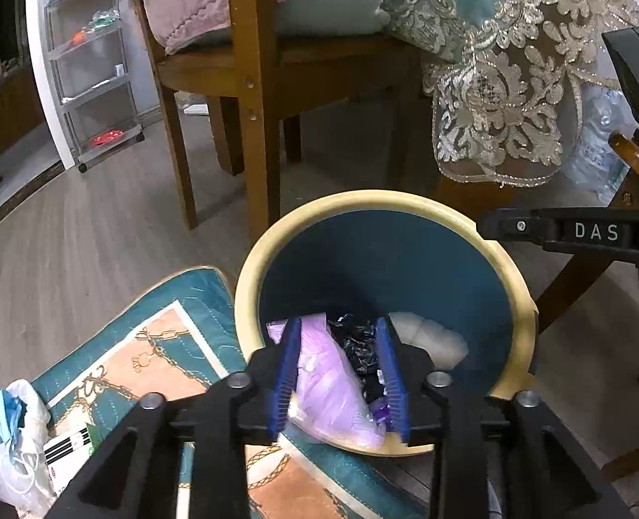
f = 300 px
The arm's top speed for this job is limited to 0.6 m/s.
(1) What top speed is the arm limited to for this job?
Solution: 0.6 m/s
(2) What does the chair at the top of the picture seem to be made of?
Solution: Brown wood
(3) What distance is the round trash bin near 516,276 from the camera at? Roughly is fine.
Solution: 9 inches
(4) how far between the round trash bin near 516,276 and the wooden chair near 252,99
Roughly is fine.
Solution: 13 inches
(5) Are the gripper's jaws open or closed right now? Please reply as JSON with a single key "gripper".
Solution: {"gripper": "open"}
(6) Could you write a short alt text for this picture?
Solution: A robot gripper reaches toward a round bin holding a few plastic bags, with a patterned rug and wooden furniture nearby.
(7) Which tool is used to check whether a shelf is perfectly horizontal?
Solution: A spirit level
